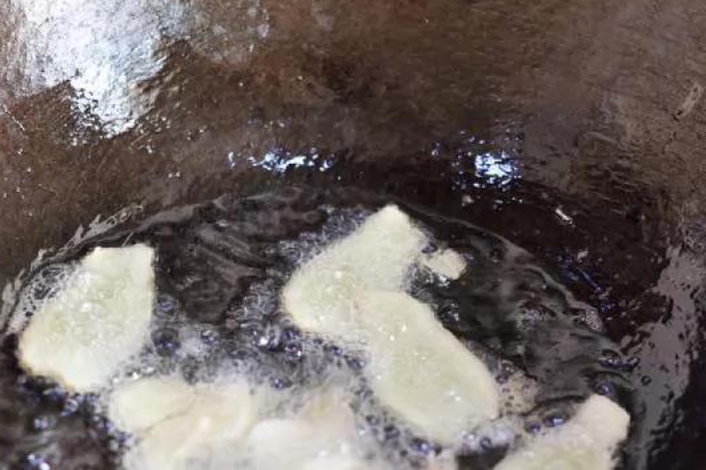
Along the camera's viewing axis, the ginger slice near (425, 370) is 45 cm out.
Measured from the camera, the spot at pixel (119, 220) is 49 cm away.
From where the picture was taken, the spot at pixel (429, 128) is about 50 cm away.
In this image, the depth of the spot at pixel (418, 75) is roughly 50 cm.
